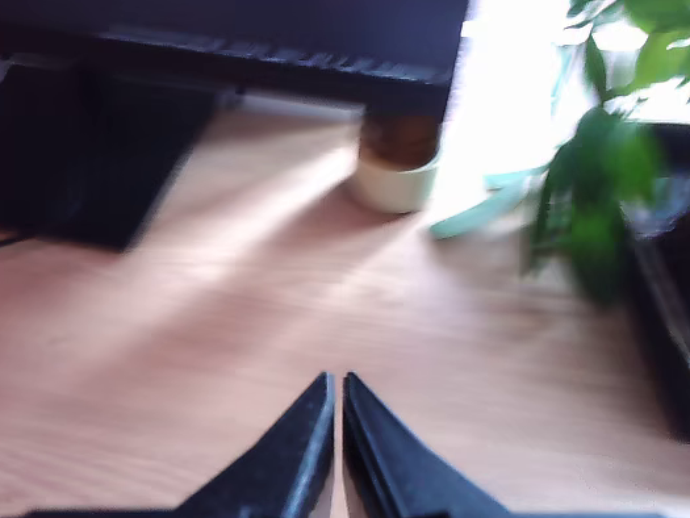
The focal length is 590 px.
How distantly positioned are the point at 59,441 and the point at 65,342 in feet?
0.198

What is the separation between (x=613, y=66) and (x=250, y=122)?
0.888 feet

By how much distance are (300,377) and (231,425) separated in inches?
1.74

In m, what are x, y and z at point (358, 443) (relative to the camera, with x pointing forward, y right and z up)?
(0.100, 0.002, -0.031)

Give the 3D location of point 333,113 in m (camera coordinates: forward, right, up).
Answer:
(0.494, -0.010, 0.120)

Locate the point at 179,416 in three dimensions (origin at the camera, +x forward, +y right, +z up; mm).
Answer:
(305, -86, -81)

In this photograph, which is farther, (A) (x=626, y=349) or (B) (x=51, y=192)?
(B) (x=51, y=192)

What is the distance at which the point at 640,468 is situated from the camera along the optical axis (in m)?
0.299

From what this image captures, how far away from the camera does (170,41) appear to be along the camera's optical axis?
316 mm

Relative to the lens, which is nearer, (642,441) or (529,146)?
(642,441)

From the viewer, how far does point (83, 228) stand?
0.382 m

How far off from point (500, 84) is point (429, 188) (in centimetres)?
17.2

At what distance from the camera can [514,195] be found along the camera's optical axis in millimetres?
427

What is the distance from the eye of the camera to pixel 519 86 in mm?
524

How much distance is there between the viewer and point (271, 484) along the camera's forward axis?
83mm

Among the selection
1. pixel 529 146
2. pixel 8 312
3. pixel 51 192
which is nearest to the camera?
pixel 8 312

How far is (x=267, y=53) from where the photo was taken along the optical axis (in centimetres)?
31.2

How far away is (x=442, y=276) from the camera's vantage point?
14.92 inches

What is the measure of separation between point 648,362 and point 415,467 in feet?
0.982

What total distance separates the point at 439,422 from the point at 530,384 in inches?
2.27

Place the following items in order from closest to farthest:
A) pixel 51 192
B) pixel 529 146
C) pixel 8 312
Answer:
1. pixel 8 312
2. pixel 51 192
3. pixel 529 146

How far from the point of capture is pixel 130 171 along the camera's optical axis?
41.8 centimetres

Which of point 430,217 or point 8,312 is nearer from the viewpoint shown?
point 8,312
